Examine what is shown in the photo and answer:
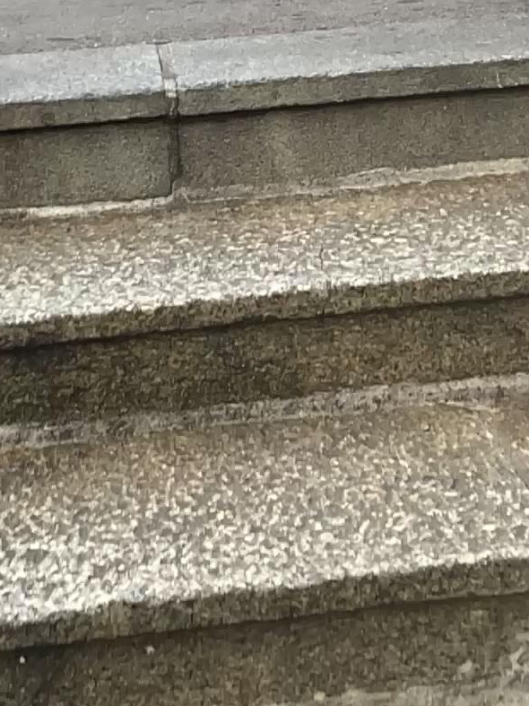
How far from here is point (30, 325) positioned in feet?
5.39

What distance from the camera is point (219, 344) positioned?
5.54 feet

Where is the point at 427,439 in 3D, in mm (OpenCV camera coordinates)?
(181, 94, 1629)

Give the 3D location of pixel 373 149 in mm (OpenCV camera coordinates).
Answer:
(151, -278, 1960)

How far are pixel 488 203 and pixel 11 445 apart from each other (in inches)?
26.9

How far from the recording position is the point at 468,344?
1701mm

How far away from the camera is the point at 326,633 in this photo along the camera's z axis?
4.76 ft

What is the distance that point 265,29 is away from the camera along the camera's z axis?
216 cm

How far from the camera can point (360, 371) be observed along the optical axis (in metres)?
1.70

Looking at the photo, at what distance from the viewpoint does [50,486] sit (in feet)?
5.15

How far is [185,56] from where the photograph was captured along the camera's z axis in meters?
1.99

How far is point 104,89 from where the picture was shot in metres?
1.88

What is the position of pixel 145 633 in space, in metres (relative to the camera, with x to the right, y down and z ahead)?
(-0.12, 0.27, 1.45)
